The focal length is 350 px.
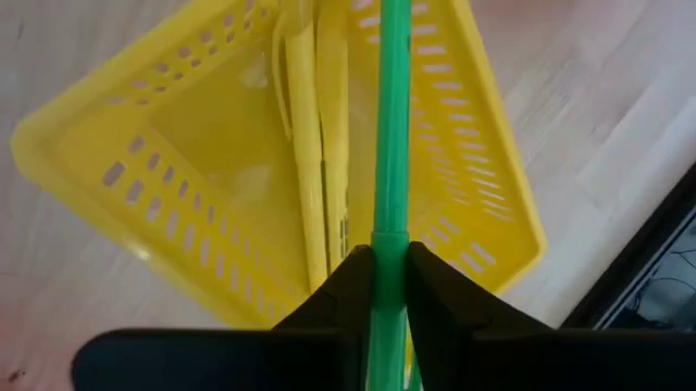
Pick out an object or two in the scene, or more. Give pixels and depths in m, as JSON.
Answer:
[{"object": "green marker", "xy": [388, 129], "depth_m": 0.100}]

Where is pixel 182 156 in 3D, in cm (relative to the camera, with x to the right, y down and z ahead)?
(-6.6, -1.6, 13.8)

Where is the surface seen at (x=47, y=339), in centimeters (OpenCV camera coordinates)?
(-12.6, 6.0, 14.4)

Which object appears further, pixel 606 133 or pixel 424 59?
pixel 606 133

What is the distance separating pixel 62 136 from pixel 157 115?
56 mm

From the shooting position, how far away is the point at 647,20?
207mm

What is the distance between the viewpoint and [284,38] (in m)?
0.136

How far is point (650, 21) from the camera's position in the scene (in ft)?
0.683

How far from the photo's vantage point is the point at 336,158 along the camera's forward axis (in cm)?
15.2

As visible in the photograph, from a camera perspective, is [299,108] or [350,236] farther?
[350,236]

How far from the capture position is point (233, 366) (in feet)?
0.110

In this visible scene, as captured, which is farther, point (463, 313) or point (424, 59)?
point (424, 59)

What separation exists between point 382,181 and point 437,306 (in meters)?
0.040

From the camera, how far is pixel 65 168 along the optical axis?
0.078 m

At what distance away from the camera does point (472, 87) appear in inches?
4.53

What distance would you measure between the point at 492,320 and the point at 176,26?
0.295ft

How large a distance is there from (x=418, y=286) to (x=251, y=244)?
9.3cm

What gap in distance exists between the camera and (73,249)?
0.446ft
